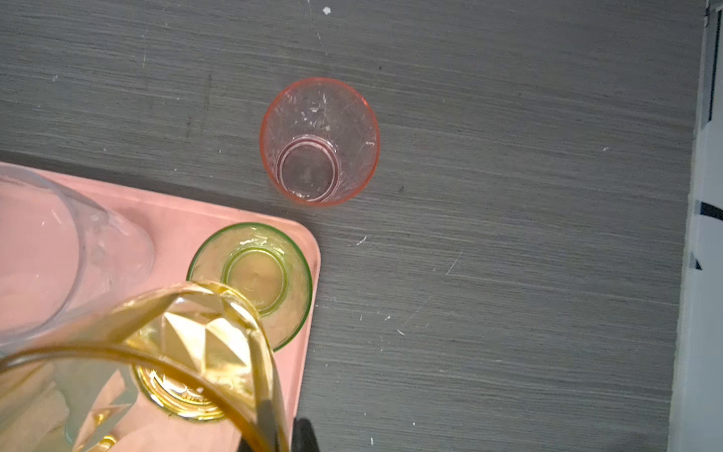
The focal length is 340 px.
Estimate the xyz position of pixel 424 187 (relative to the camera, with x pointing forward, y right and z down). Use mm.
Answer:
(350, 57, -34)

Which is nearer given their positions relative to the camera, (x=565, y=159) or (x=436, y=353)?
(x=436, y=353)

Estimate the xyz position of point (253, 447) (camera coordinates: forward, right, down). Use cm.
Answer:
(7.1, -2.4, 4.6)

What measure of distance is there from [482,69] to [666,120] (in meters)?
0.199

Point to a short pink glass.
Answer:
[319,143]

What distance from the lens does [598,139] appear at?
400 millimetres

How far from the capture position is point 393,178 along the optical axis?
1.122 ft

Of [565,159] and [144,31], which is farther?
[565,159]

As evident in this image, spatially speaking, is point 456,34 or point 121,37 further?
point 456,34

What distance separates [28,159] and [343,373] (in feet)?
1.125

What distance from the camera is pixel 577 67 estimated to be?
0.400m

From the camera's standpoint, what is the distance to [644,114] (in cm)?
41.5

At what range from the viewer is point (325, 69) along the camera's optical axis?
333 millimetres

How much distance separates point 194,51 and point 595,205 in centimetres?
41.9

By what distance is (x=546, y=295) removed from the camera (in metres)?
0.372

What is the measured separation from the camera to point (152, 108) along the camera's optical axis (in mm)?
288

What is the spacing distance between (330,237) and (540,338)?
0.742 feet

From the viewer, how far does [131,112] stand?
11.14 inches
